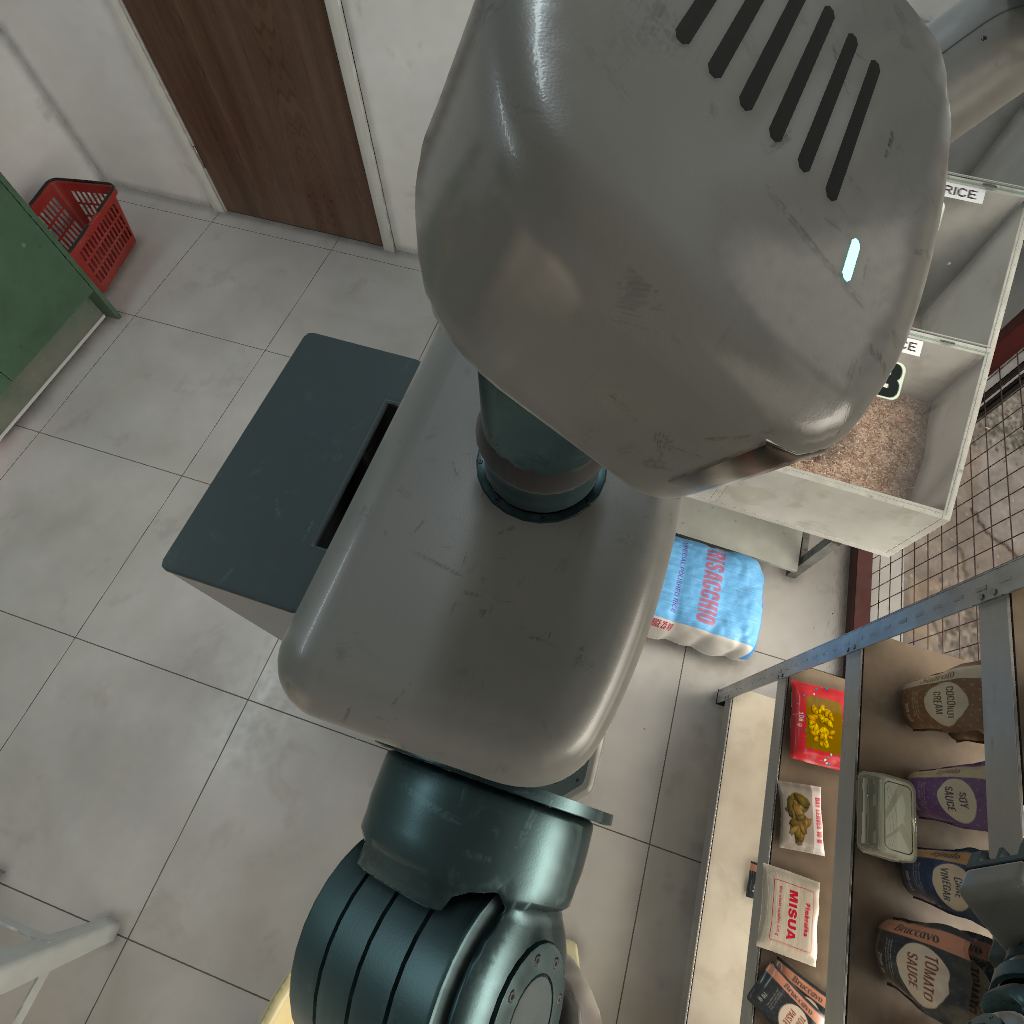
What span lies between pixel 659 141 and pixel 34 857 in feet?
6.954

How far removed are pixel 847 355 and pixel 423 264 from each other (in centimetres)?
8.5

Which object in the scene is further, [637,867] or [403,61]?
[403,61]

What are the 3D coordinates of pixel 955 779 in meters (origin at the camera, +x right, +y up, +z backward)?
(0.626, -0.377, -0.788)

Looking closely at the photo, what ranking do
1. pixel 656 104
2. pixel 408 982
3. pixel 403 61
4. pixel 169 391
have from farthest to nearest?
pixel 169 391 > pixel 403 61 > pixel 408 982 > pixel 656 104

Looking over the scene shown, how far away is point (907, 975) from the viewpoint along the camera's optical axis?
72.1 cm

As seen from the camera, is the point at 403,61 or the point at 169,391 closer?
the point at 403,61

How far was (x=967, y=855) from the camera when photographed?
73.9 cm

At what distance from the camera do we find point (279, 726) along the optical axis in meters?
1.612

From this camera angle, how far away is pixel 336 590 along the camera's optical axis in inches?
10.51

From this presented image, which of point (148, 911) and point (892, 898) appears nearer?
point (892, 898)

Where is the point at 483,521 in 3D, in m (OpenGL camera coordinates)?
(-0.014, -0.005, -0.282)

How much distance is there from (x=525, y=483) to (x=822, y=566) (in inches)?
73.91

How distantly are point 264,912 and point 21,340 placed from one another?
2.017 m

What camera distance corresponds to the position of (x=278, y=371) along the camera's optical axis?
217.3 centimetres

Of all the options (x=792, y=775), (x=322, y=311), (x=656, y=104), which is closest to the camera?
(x=656, y=104)

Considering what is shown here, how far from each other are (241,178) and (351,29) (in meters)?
0.921

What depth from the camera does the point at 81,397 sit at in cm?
211.9

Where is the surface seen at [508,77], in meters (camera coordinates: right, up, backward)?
(-0.001, 0.066, -0.085)

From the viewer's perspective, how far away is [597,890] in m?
1.440

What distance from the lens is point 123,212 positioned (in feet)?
8.450

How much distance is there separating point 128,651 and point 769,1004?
1.827m

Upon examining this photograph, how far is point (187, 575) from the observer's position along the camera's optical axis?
1.138 ft
